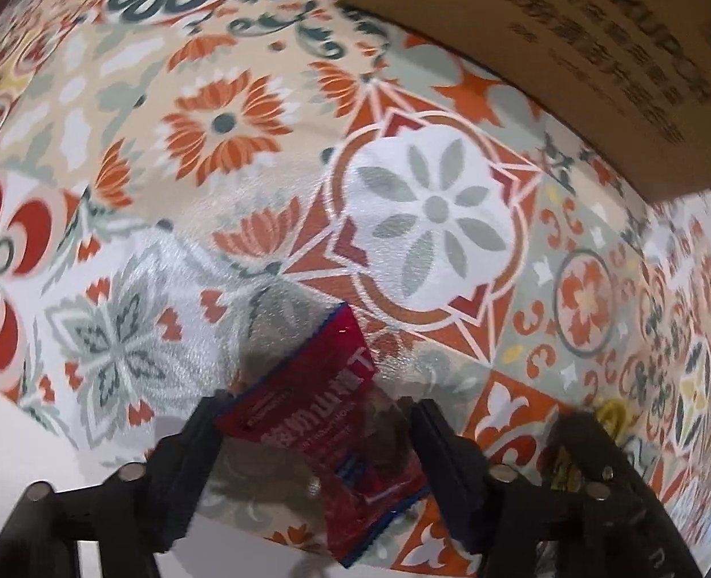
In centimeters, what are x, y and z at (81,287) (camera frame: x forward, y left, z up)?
(10.8, 10.7, 0.3)

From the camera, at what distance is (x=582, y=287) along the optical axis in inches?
5.86

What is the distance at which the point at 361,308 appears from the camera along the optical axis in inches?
5.00

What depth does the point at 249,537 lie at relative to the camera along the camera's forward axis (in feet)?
0.363

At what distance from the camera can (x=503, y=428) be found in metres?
0.134

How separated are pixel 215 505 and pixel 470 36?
236mm

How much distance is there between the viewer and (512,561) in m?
0.045

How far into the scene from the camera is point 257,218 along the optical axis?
0.123m

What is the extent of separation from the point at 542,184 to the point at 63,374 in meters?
0.232

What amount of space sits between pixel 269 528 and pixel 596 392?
170 millimetres

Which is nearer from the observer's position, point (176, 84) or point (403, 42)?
point (176, 84)

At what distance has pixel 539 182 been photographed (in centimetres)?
14.9

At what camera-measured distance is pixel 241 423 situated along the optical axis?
0.321 feet

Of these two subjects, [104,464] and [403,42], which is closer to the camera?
[104,464]

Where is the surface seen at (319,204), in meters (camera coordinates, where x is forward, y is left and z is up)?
(0.128, 0.013, 0.032)

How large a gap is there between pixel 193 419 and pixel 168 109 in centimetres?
12.5
